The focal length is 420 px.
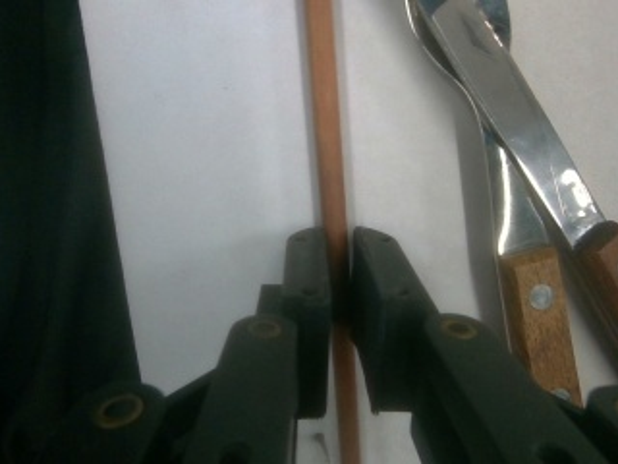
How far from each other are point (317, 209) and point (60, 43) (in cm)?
9.1

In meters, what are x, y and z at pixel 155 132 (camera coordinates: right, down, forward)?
(-0.038, -0.025, 0.104)

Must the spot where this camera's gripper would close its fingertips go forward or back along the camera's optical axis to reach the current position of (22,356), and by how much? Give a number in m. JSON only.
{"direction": "forward", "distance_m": 0.029}

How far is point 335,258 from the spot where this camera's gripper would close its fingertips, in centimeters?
2.0

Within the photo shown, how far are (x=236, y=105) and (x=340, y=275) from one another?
0.049 meters

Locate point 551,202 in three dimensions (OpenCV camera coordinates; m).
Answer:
(0.057, -0.007, 0.100)

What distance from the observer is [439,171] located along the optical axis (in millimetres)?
107

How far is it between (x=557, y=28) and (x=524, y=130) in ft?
0.101

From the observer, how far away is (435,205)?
10.8 cm

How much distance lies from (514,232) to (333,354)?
0.172ft

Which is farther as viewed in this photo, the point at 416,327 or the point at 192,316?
the point at 192,316

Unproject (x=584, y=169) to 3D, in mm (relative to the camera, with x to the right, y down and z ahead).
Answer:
(71, -16, 109)

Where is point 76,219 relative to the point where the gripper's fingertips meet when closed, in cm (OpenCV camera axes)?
(-8.2, -1.1, 2.1)

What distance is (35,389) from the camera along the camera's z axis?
0.479 ft

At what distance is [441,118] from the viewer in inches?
4.16

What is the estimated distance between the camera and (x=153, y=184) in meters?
0.105

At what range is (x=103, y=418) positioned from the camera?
0.052 metres

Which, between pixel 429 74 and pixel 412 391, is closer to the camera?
pixel 412 391

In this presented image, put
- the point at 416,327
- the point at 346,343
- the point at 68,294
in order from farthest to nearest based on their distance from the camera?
the point at 68,294, the point at 346,343, the point at 416,327

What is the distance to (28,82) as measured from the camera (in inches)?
4.87

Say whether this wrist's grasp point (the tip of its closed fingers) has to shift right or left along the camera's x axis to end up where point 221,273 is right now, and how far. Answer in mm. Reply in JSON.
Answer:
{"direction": "left", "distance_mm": 29}

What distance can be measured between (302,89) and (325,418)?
86 millimetres

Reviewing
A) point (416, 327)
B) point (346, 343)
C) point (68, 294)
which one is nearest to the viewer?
point (416, 327)

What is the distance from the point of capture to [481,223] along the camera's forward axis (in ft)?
0.357

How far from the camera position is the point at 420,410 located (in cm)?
7.0

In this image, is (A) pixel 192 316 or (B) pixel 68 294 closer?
(A) pixel 192 316
